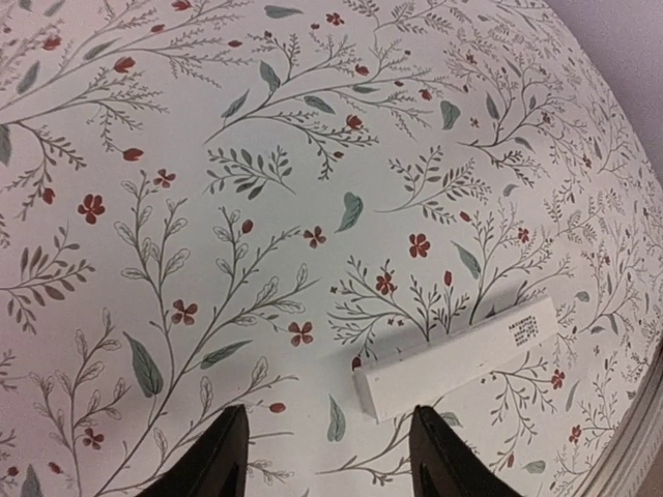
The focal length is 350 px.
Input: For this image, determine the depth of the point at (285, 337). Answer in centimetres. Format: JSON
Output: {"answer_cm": 18.1}
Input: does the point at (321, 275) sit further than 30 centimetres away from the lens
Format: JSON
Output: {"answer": false}
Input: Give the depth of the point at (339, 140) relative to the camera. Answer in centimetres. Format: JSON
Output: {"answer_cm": 22.3}
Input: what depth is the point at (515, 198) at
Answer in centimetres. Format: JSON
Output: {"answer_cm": 26.2}
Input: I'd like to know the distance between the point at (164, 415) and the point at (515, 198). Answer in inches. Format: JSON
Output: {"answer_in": 11.4}
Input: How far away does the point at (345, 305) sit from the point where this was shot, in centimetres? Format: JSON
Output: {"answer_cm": 19.5}
